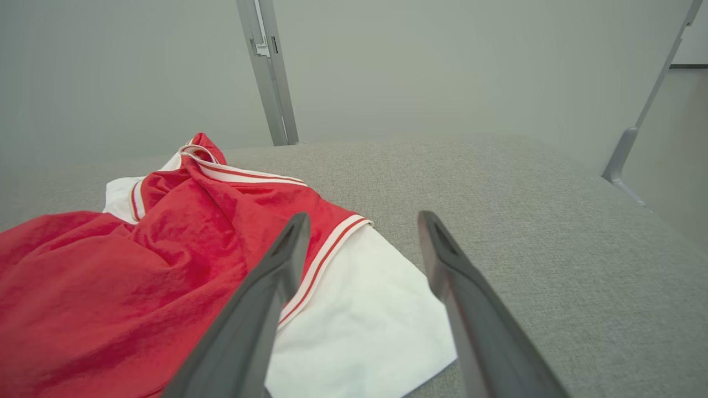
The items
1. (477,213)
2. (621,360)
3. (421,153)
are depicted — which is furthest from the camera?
(421,153)

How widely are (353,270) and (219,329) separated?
0.149 meters

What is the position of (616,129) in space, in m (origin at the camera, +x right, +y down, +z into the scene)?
(0.737, -0.191, 0.735)

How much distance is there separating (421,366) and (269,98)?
27.27 inches

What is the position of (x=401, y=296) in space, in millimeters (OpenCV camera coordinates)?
(34, 70, 192)

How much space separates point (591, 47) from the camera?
2.048ft

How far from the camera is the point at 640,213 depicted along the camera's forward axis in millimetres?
266

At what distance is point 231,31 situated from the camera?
60.8 cm

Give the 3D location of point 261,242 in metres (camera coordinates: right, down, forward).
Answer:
(-0.068, 0.034, 0.204)

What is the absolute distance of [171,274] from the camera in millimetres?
189

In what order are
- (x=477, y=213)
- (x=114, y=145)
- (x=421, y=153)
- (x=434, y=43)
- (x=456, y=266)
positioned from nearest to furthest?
1. (x=456, y=266)
2. (x=477, y=213)
3. (x=421, y=153)
4. (x=434, y=43)
5. (x=114, y=145)

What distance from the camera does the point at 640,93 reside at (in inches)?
26.74

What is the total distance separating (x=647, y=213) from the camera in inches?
10.48

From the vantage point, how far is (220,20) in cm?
59.7

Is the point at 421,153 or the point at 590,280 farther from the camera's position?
the point at 421,153

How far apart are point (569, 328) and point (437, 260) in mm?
164

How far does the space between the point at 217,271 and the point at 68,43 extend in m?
0.819

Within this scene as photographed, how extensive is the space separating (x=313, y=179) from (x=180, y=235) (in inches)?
6.14

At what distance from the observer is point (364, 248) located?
0.728ft

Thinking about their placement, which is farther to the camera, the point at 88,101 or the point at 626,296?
the point at 88,101

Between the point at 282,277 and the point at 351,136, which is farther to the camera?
the point at 351,136

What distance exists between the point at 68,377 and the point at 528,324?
0.292 metres

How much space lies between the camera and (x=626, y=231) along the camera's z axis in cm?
24.4
